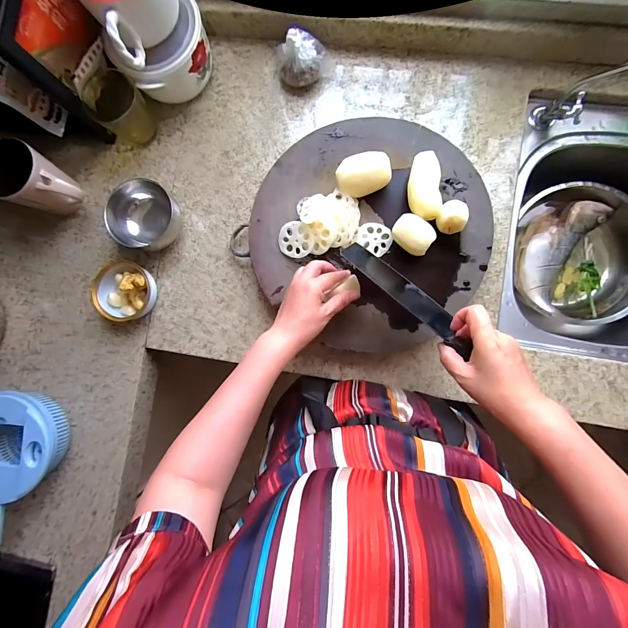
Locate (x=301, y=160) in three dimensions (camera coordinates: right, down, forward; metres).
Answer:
(-0.019, -0.246, 0.507)

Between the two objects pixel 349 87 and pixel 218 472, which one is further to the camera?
pixel 349 87

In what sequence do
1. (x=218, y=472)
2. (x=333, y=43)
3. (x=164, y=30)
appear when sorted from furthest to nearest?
(x=333, y=43) > (x=164, y=30) > (x=218, y=472)

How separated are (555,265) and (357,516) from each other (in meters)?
0.663

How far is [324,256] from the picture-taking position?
49.0 centimetres

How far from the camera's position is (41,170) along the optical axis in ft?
1.590

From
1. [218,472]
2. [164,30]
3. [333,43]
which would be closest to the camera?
[218,472]

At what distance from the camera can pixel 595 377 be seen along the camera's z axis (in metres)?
0.494

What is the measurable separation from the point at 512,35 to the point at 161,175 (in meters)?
0.618

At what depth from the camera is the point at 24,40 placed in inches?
17.11

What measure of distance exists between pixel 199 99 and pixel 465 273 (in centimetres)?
54.8

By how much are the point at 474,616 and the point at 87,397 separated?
0.624 m

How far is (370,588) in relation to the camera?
0.165 meters

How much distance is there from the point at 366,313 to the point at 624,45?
22.28 inches

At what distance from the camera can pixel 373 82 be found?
1.789ft

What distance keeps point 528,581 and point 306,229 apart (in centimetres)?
42.9

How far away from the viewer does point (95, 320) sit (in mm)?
563

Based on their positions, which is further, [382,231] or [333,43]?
[333,43]

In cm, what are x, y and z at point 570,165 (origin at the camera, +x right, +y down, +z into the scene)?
(55.3, -31.9, 68.3)

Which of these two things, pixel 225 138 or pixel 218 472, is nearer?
pixel 218 472

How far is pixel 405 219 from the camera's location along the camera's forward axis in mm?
456

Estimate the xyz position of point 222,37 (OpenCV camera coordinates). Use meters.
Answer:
(-0.166, -0.502, 0.576)

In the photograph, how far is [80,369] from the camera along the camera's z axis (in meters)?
0.563
